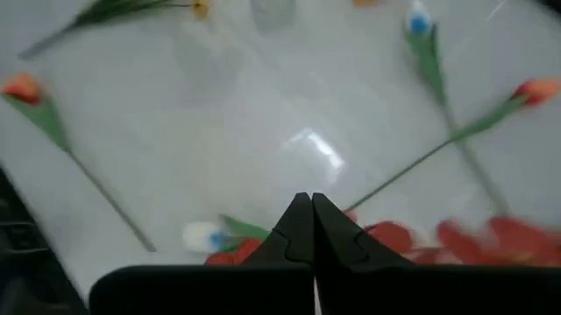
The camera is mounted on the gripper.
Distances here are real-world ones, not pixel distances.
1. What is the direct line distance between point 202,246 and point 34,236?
21.3 centimeters
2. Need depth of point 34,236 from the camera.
33.7 centimeters
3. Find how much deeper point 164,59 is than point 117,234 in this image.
5.9 centimeters
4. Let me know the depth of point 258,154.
36.1 centimeters
